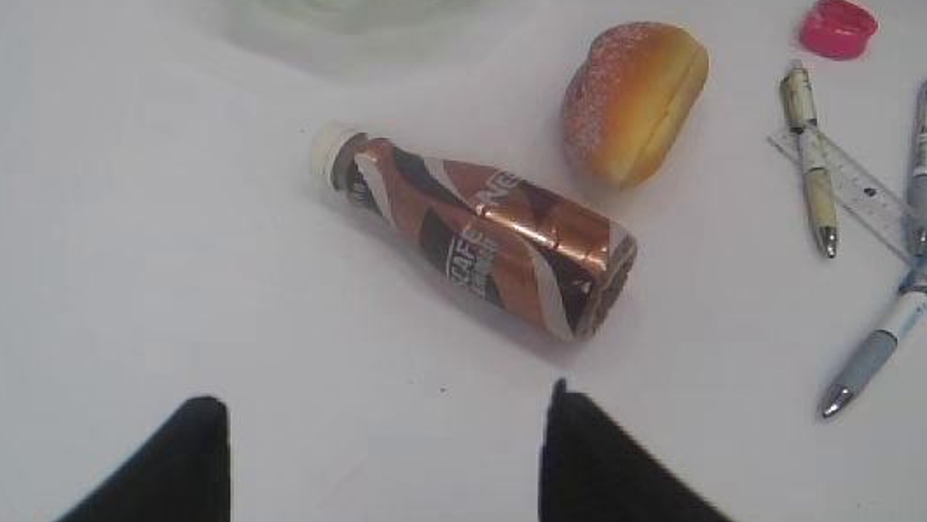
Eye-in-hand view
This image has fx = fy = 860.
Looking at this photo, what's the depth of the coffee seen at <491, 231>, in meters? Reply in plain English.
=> The coffee seen at <491, 231> sits 0.381 m from the camera.
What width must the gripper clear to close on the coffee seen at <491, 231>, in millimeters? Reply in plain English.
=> The breadth of the coffee seen at <491, 231> is about 54 mm.
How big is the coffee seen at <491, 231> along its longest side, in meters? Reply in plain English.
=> The object referred to as the coffee seen at <491, 231> is roughly 0.156 m long.
